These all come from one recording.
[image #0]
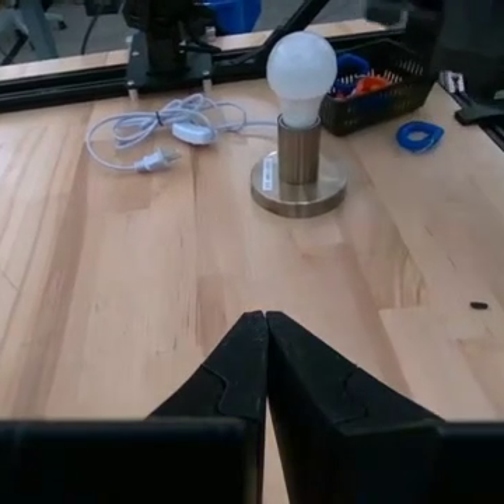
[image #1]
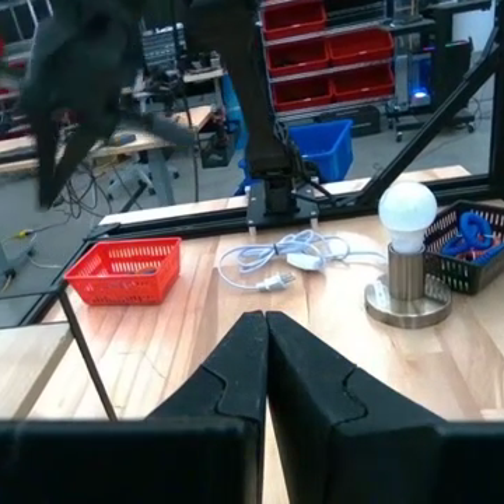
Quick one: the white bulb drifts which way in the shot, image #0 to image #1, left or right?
right
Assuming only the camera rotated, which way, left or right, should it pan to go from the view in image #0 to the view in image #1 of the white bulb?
left
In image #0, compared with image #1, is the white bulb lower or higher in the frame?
higher
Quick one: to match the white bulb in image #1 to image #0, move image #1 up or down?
up
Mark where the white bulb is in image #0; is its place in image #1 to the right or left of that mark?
right
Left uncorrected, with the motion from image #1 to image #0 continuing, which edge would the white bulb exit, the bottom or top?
top
